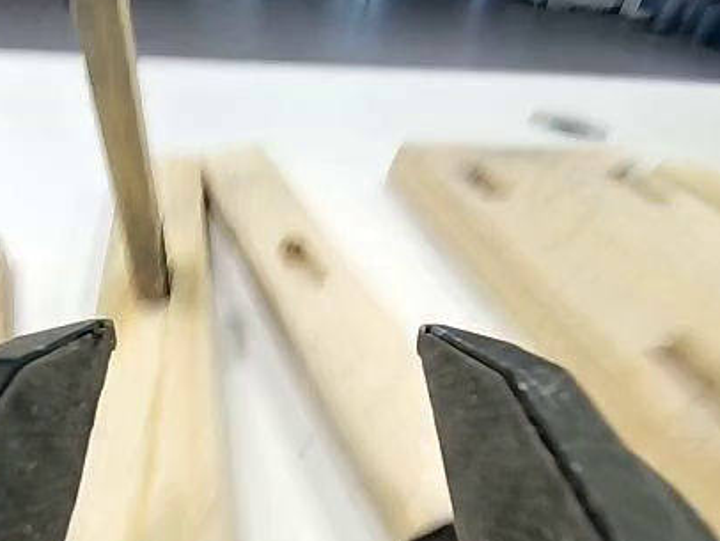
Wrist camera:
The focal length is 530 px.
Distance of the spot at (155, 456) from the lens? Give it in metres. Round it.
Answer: 0.13
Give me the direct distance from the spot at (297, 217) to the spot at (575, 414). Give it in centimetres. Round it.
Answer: 20
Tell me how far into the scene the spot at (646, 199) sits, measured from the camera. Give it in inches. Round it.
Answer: 14
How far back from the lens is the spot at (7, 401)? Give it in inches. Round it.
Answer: 2
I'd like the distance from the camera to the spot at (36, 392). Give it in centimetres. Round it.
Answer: 6
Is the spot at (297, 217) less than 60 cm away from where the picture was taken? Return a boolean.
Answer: true
